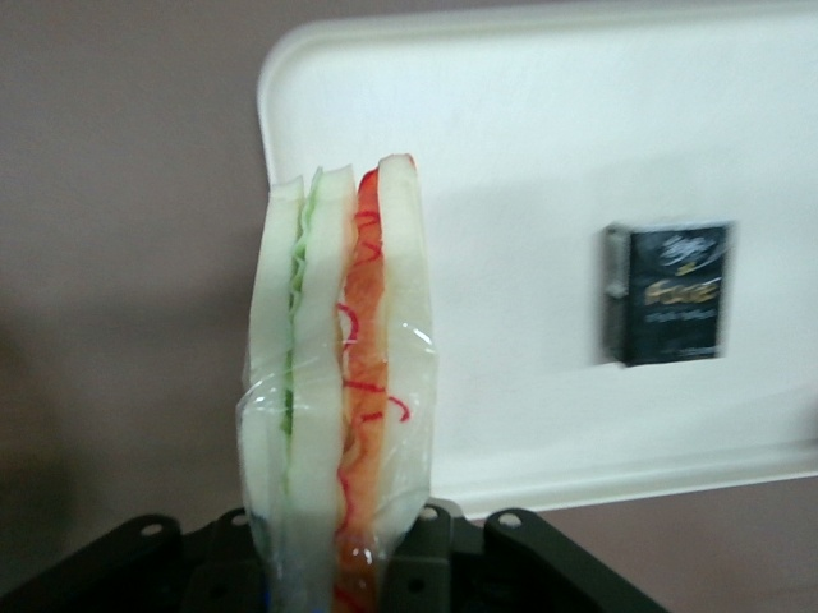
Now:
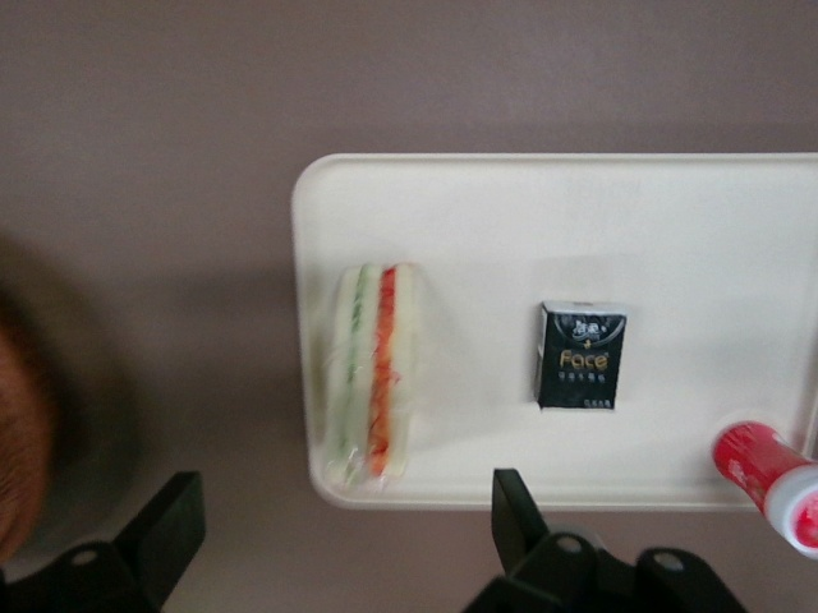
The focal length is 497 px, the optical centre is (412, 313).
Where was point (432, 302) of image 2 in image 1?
[464, 237]
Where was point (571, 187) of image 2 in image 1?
[641, 59]
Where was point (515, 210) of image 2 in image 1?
[568, 97]
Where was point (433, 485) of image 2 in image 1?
[482, 490]
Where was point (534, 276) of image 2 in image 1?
[598, 189]
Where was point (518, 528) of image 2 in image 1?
on the gripper
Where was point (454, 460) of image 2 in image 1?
[507, 453]
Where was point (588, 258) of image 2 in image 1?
[667, 158]
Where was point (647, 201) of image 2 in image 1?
[741, 71]
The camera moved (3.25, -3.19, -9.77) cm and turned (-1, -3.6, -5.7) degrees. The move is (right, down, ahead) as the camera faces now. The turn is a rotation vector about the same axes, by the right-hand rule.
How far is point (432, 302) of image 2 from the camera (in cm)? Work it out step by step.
Same point in image 1: (464, 237)
Lens distortion: small
Corrected for the turn = (464, 237) rotated by (1, 3.6, 5.7) degrees = (504, 235)
Shift in x = 504 - 432 = 72 px
Pixels from centre = 504 - 412 = 92 px
Depth = (focal length * move right - pixels from centre * move ahead) / shift = (497 * 3.25 - 92 * (-9.77)) / 72 = (1615.25 - (-898.84)) / 72 = 2514.09 / 72 = 34.9 cm
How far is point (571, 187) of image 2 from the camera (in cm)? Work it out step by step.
Same point in image 1: (641, 59)
Lens distortion: small
Corrected for the turn = (641, 59) rotated by (1, 3.6, 5.7) degrees = (708, 66)
Shift in x = 708 - 571 = 137 px
Pixels from centre = 708 - 412 = 296 px
Depth = (focal length * move right - pixels from centre * move ahead) / shift = (497 * 3.25 - 296 * (-9.77)) / 137 = (1615.25 - (-2891.92)) / 137 = 4507.17 / 137 = 32.9 cm
